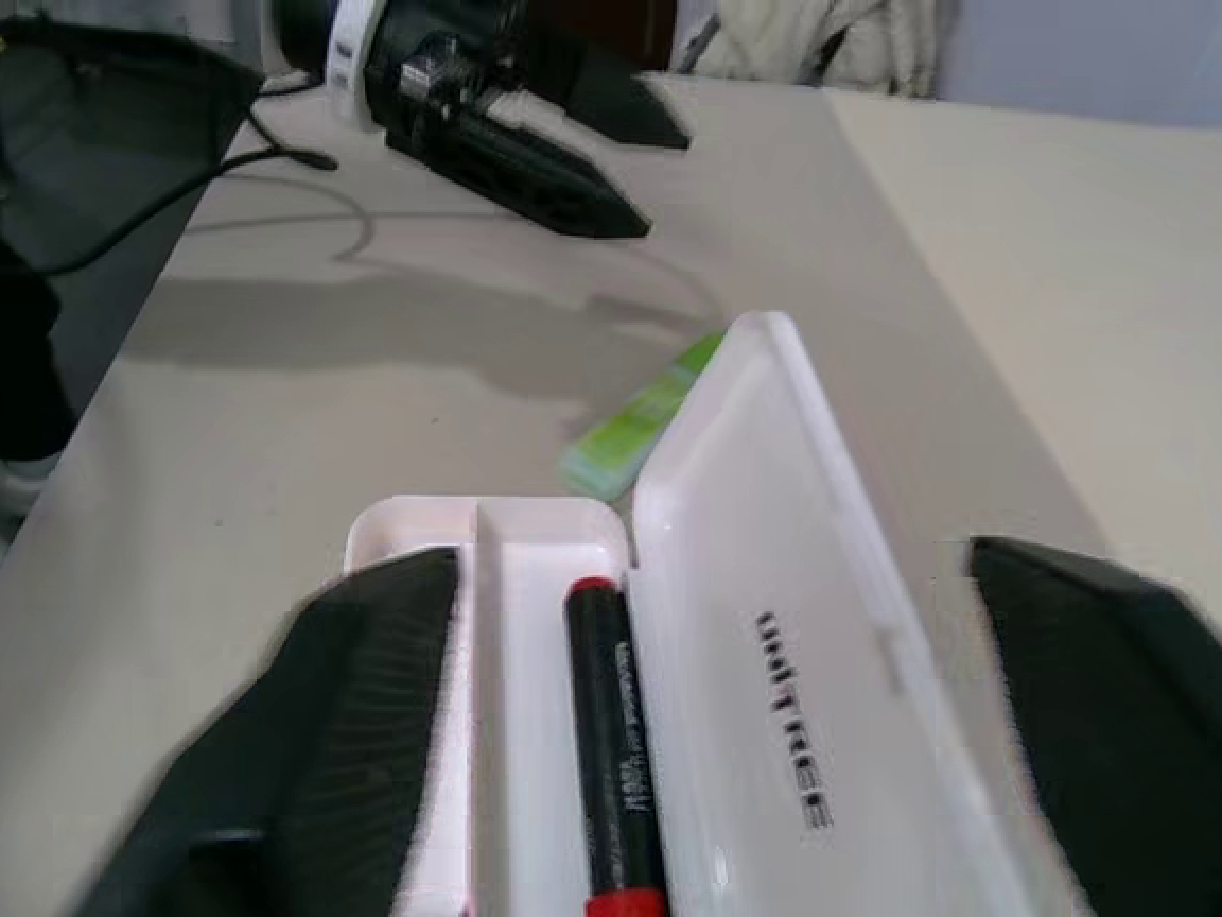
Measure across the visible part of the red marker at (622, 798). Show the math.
Physical span ≈ 1.7 cm
Edges: (584, 803), (652, 795)
Span in the image = √((652 − 584)² + (803 − 795)²) = 68 px
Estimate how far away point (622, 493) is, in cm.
29.4
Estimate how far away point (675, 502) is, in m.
0.250
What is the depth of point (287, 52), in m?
0.265
